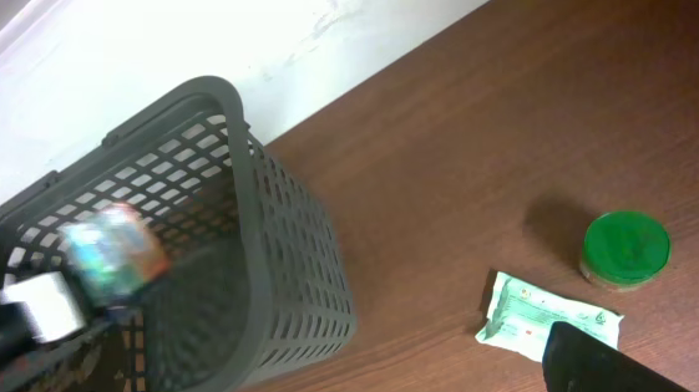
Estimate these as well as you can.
Operator: For alignment with the container at <626, 242>, would you move the gripper left or right?
Robot: Right
Operator: distance camera the container at <626, 242>
Robot: About 14.4 in
